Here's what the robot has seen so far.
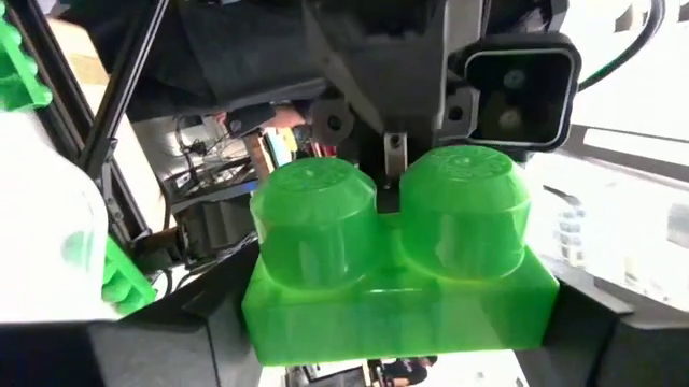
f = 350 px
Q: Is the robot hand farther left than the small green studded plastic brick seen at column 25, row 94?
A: no
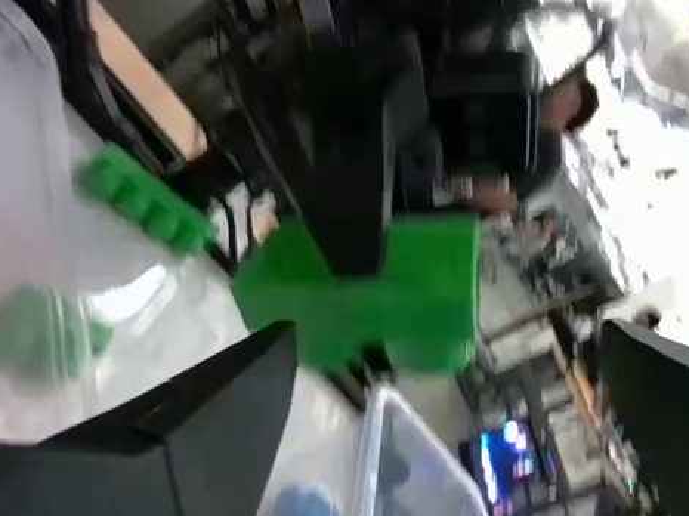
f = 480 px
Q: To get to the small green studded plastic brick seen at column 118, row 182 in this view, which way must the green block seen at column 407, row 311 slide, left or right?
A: left
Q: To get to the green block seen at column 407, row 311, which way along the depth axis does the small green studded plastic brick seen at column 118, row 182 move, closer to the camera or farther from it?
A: closer
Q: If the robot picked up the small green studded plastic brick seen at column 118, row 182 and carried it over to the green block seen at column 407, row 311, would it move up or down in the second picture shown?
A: down
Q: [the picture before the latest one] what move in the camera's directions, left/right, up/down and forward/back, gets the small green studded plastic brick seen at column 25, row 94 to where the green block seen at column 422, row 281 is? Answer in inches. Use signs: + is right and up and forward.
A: +13.4, -4.8, -11.4
